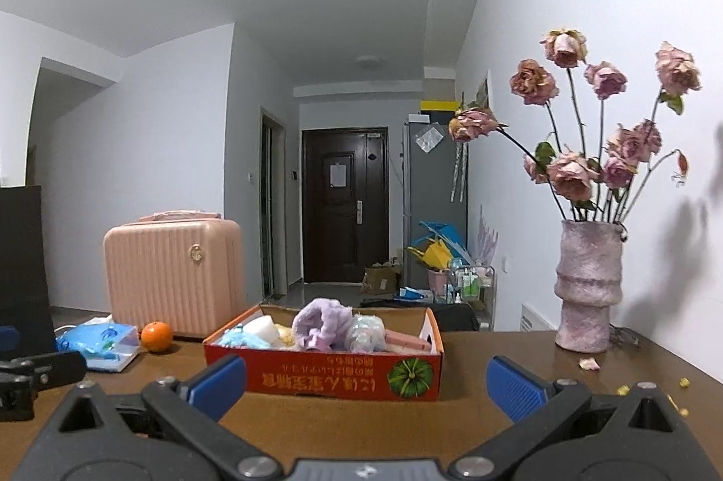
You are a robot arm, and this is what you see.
narrower than 4 cm, the lilac towel?
no

